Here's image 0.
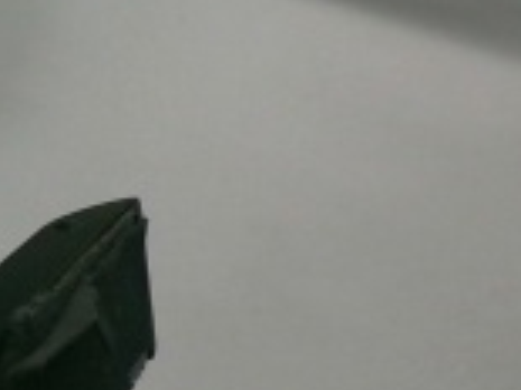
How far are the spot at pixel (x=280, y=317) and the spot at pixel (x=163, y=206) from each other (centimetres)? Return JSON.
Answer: {"value_cm": 5.4}
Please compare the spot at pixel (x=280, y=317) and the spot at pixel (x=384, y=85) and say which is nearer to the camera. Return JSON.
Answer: {"value": "spot at pixel (x=280, y=317)"}
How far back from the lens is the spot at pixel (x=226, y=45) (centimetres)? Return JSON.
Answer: {"value_cm": 26.2}
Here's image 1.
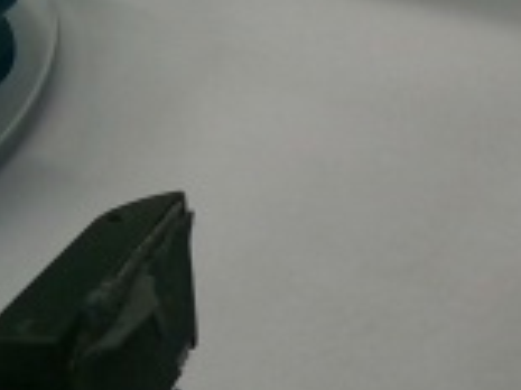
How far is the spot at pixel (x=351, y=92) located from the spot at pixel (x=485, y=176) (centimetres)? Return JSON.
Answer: {"value_cm": 4.9}
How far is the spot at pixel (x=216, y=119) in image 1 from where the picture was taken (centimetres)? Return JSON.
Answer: {"value_cm": 21.8}
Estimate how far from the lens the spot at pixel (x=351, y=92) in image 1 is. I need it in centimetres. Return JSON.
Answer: {"value_cm": 21.1}
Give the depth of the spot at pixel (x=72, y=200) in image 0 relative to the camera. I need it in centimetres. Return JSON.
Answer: {"value_cm": 23.5}
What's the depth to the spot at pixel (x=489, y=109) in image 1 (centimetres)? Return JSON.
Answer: {"value_cm": 19.5}
